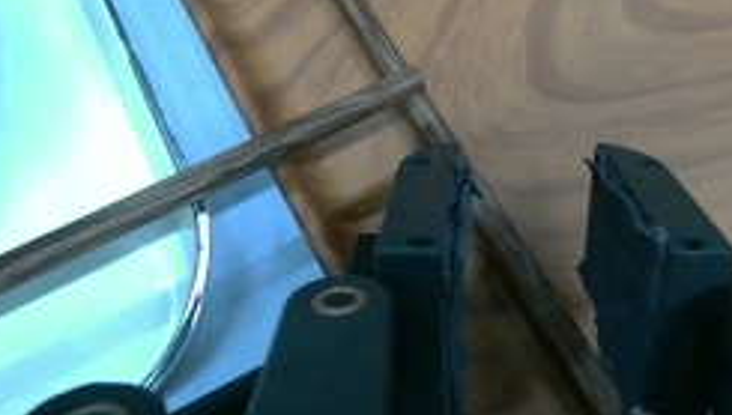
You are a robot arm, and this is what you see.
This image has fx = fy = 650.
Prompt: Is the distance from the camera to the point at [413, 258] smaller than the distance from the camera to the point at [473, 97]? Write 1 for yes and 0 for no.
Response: 1

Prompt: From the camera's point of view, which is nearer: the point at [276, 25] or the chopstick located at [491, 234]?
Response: the chopstick located at [491, 234]

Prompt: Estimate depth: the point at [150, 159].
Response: 13.4cm

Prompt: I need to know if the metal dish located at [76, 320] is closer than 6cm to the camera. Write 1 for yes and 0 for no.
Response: 0

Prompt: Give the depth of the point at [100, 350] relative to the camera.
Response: 12.1cm

